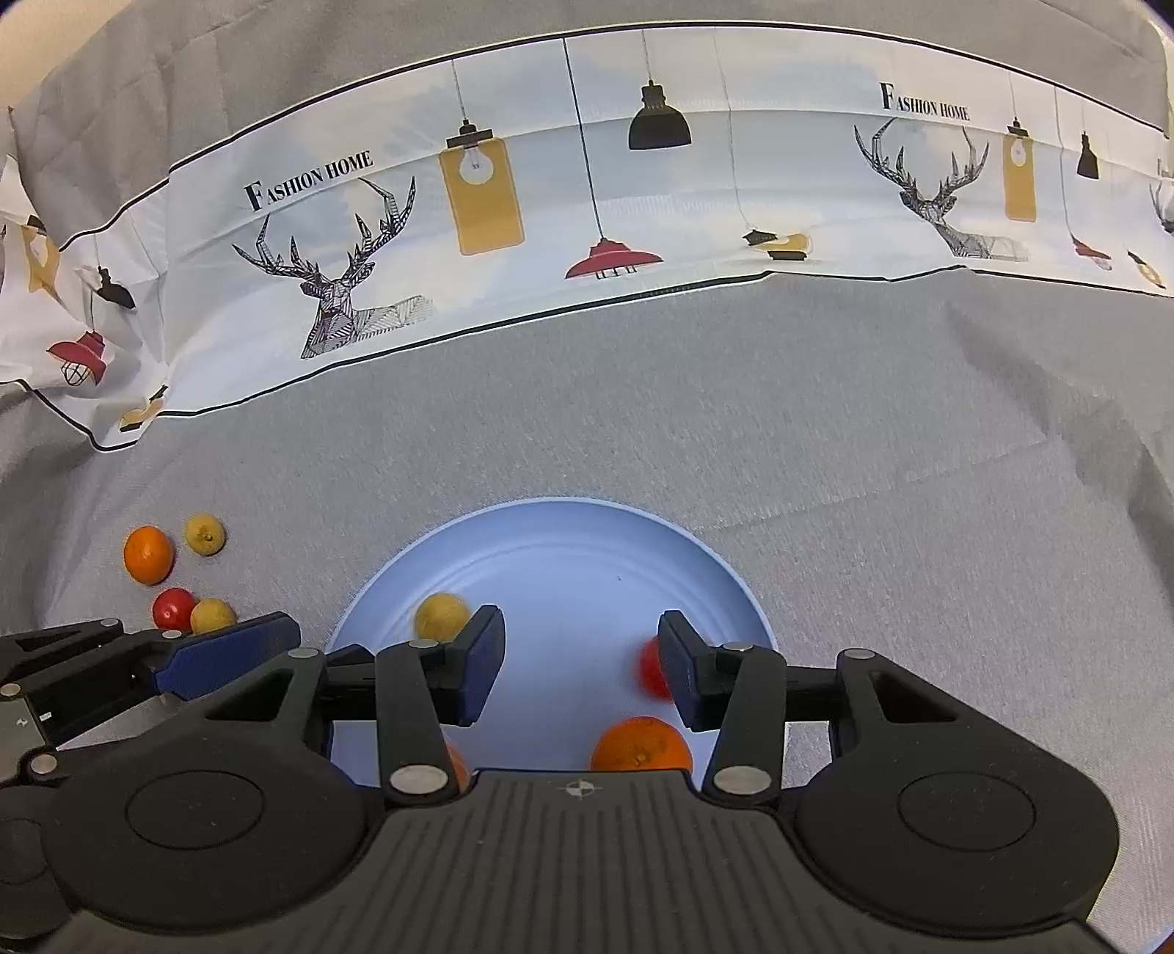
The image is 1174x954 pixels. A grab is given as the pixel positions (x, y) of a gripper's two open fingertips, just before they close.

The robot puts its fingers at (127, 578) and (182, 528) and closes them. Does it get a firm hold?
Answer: Yes

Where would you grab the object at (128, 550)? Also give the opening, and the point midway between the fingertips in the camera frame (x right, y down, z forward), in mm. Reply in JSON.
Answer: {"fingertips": [[134, 597], [177, 526]], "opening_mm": 60, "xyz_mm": [-292, 48, 290]}

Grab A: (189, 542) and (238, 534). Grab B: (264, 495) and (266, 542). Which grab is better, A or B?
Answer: A

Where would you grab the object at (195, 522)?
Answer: [[192, 569], [233, 514]]

